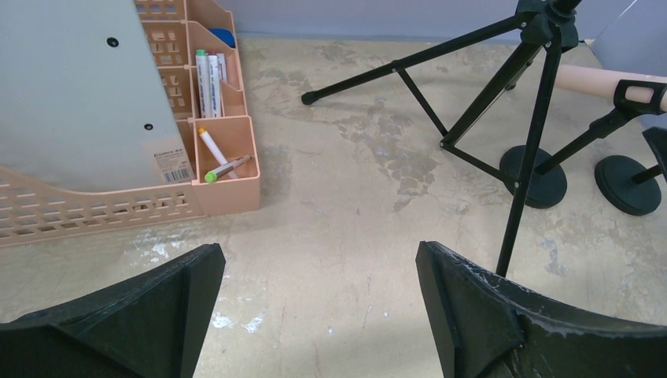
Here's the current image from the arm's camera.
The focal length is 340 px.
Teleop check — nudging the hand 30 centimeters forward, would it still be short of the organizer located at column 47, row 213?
no

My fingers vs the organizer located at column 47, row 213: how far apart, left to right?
left 27.9 centimeters

